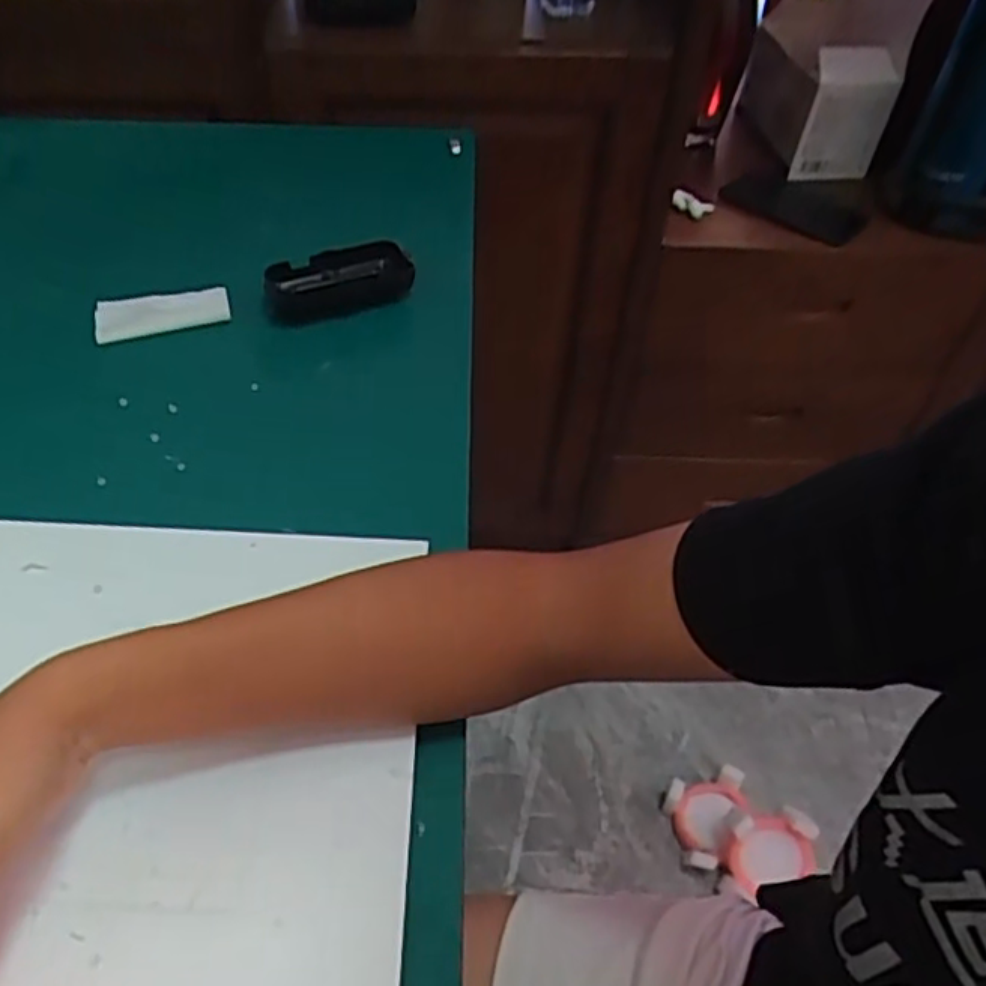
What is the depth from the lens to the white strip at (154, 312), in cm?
67.1
